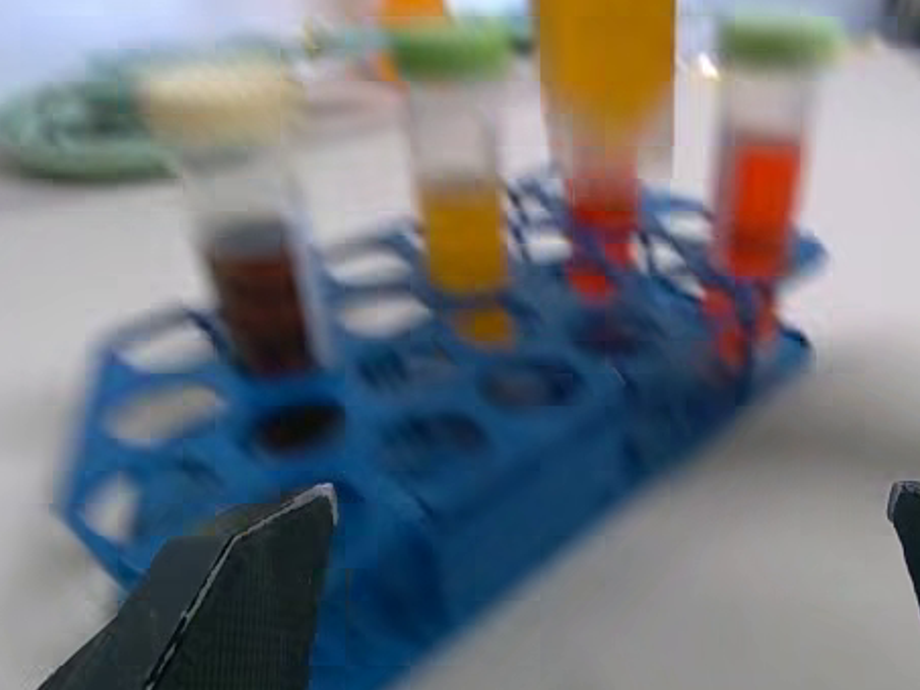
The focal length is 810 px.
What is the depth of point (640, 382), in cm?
21.4
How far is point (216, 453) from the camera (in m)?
0.189
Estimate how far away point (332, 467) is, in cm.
18.0
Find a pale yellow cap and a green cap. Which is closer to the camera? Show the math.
Pale yellow cap: at (236, 102), depth ~ 17.1 cm
Green cap: at (439, 47), depth ~ 20.9 cm
Depths: 17.1 < 20.9
Closer to the camera: pale yellow cap
